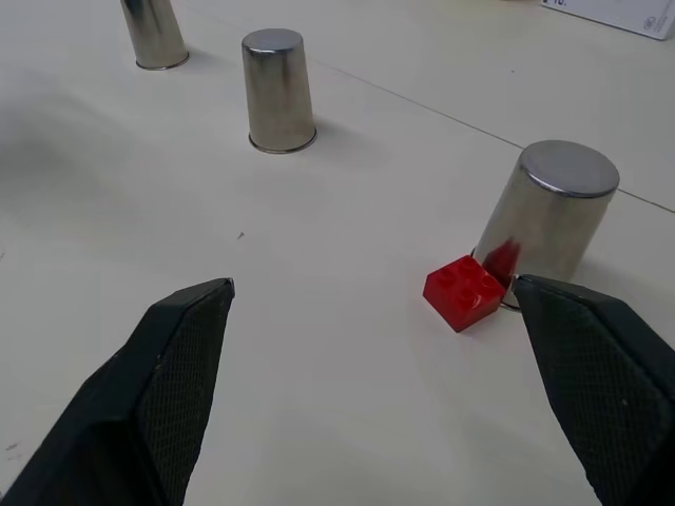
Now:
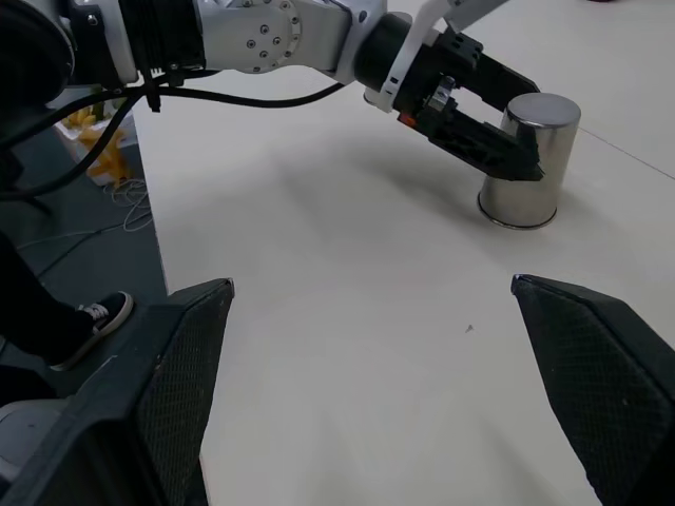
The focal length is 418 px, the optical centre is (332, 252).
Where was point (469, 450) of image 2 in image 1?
[238, 331]
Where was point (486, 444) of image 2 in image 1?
[252, 321]
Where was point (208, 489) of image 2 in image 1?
out of view
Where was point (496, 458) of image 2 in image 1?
[259, 328]
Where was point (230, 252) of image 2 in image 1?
out of view
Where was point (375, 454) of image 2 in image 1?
hidden
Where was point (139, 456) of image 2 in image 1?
on the gripper
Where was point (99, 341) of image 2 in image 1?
out of view
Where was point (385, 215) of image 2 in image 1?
[159, 163]
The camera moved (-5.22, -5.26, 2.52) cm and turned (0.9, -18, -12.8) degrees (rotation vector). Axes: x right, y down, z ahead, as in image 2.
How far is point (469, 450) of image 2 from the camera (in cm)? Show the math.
In image 1: (238, 331)
Lens distortion: small
Corrected for the turn = (238, 331) rotated by (-0.9, 18, 12.8) degrees = (354, 328)
Disparity in y = 328 - 450 = -122 px
Pixels from centre = 328 - 252 = 76 px
Depth = (focal length * move down - pixels from centre * move ahead) / disparity = (418 * (-5.26) - 76 * 2.52) / (-122) = (-2198.68 - 191.52) / (-122) = -2390.2 / (-122) = 19.6 cm
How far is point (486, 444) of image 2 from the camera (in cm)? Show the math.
In image 1: (252, 321)
Lens distortion: small
Corrected for the turn = (252, 321) rotated by (-0.9, 18, 12.8) degrees = (370, 322)
Disparity in y = 322 - 444 = -122 px
Pixels from centre = 322 - 252 = 70 px
Depth = (focal length * move down - pixels from centre * move ahead) / disparity = (418 * (-5.26) - 70 * 2.52) / (-122) = (-2198.68 - 176.4) / (-122) = -2375.08 / (-122) = 19.5 cm
